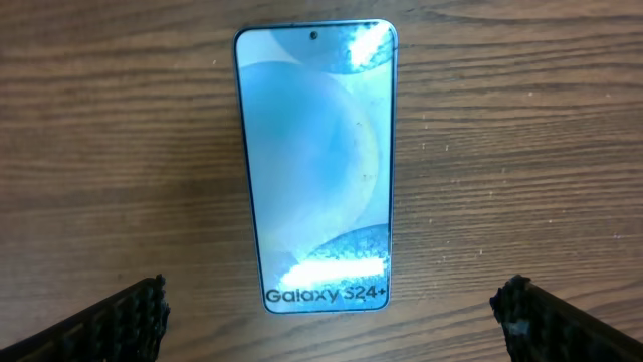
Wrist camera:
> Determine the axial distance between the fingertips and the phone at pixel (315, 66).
Along the tool axis, the phone at pixel (315, 66) sits beyond the tool tip by 0.088 m.
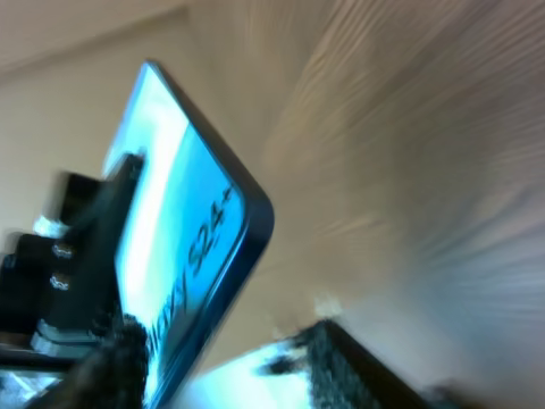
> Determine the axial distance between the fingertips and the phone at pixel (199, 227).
Along the tool axis, the phone at pixel (199, 227) sits beyond the tool tip by 0.013 m.
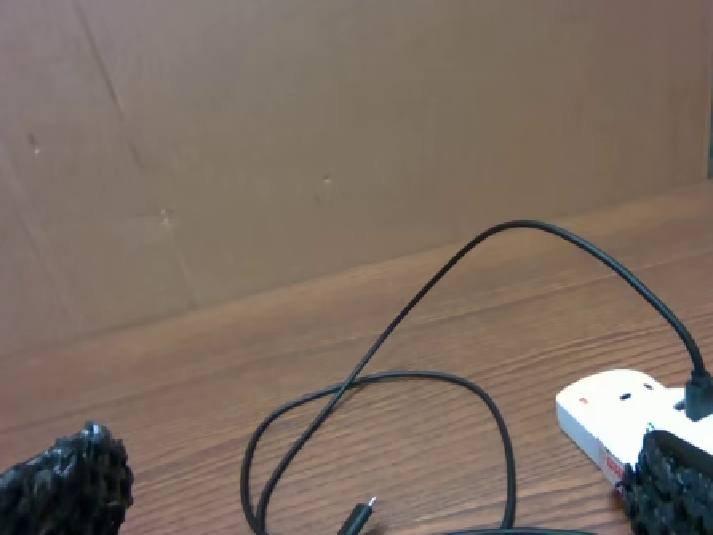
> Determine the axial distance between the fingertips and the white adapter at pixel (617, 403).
Along the tool axis, the white adapter at pixel (617, 403) sits beyond the tool tip by 0.177 m.
